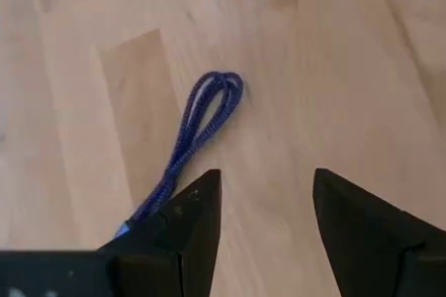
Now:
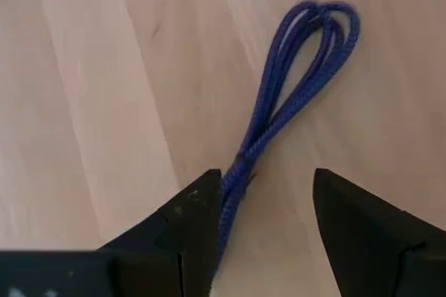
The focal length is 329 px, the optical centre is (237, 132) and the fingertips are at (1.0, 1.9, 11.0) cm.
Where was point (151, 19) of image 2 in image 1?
[118, 77]
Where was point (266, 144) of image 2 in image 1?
[185, 164]
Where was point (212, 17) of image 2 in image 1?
[157, 78]
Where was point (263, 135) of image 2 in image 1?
[183, 156]
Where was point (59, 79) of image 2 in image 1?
[53, 114]
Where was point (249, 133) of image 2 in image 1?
[173, 155]
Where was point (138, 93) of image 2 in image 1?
[106, 127]
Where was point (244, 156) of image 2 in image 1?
[168, 171]
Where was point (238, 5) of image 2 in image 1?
[174, 70]
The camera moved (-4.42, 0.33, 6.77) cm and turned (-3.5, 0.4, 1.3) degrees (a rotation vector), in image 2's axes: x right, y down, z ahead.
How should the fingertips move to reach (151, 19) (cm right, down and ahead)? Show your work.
In image 1: (118, 77)
Lens distortion: small
Without the rotation = (118, 77) rotated by (3.5, -0.4, -1.3) degrees = (112, 59)
Shift in y = 59 - 19 = 40 px
Pixels from centre = 59 - 132 = -73 px
Depth = (focal length * move down - pixels from centre * move ahead) / shift = (329 * 0.33 - (-73) * 6.77) / 40 = (108.57 - (-494.21)) / 40 = 602.78 / 40 = 15.1 cm
Right of the camera = (x - centre x) * depth / focal length = (151 - 237) * 15.1 / 329 = -3.9 cm
Down from the camera = (y - centre y) * depth / focal length = (19 - 132) * 15.1 / 329 = -5.2 cm
Offset = (right, down, depth) - fingertips = (-3.9, -5.2, 15.1) - (1.0, 1.9, 11.0) = (-4.9, -7.1, 4.1) cm
Would the fingertips close on that exact spot? no
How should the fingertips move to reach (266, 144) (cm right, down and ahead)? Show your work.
In image 1: (185, 164)
Lens distortion: small
Without the rotation = (185, 164) rotated by (3.5, -0.4, -1.3) degrees = (183, 145)
Shift in x = 183 - 266 = -83 px
Pixels from centre = 183 - 237 = -54 px
Depth = (focal length * move right - pixels from centre * move ahead) / shift = (329 * (-4.42) - (-54) * 6.77) / (-83) = (-1454.18 - (-365.58)) / (-83) = -1088.6 / (-83) = 13.1 cm
Right of the camera = (x - centre x) * depth / focal length = (266 - 237) * 13.1 / 329 = 1.2 cm
Down from the camera = (y - centre y) * depth / focal length = (144 - 132) * 13.1 / 329 = 0.5 cm
Offset = (right, down, depth) - fingertips = (1.2, 0.5, 13.1) - (1.0, 1.9, 11.0) = (0.2, -1.4, 2.1) cm
Would the fingertips close on that exact spot? no
